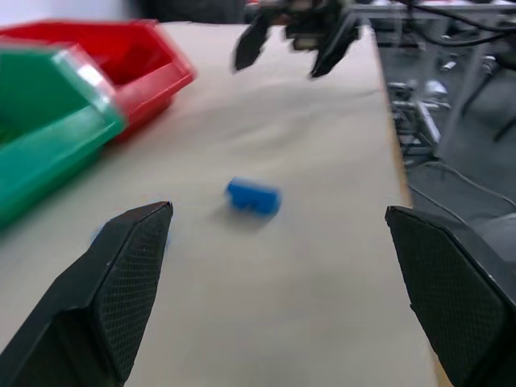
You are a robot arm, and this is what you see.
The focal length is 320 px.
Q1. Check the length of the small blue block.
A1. 3.6 centimetres

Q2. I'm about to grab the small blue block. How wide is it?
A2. 1.7 centimetres

